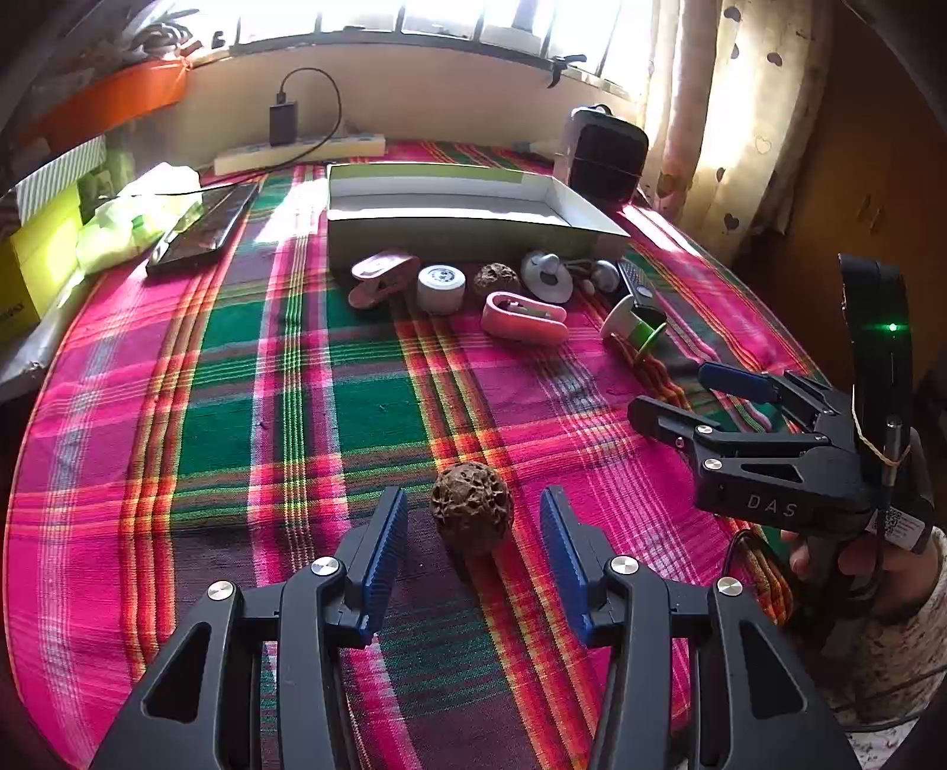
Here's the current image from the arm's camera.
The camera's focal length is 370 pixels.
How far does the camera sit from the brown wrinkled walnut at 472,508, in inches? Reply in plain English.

The brown wrinkled walnut at 472,508 sits 4.4 in from the camera.

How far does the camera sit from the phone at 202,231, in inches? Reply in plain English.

The phone at 202,231 sits 9.0 in from the camera.

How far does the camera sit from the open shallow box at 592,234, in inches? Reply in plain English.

The open shallow box at 592,234 sits 10.1 in from the camera.

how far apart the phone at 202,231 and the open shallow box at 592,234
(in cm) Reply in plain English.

The distance from the phone at 202,231 to the open shallow box at 592,234 is 33.3 cm.

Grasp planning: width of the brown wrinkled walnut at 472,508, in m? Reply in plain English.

The width across the brown wrinkled walnut at 472,508 works out to 0.027 m.

